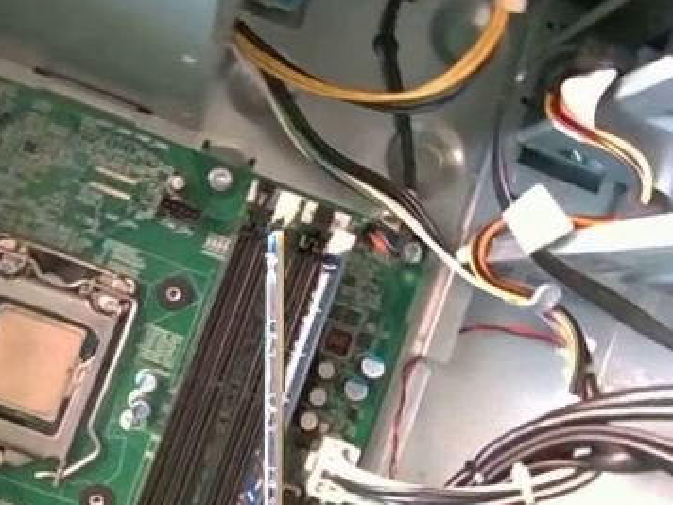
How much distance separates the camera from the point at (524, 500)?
From where the picture was taken, the point at (524, 500) is about 218 millimetres away.

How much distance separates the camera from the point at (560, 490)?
From where the picture was taken, the point at (560, 490) is about 219 millimetres away.

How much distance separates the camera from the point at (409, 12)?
From where the picture was taken, the point at (409, 12) is about 294 millimetres away.

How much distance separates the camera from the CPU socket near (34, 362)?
From where the picture was taken, the CPU socket near (34, 362) is about 238 millimetres away.

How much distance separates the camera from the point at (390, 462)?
From where the picture was taken, the point at (390, 462) is about 283 millimetres away.

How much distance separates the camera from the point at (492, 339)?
From where the picture was taken, the point at (492, 339) is about 295 millimetres away.

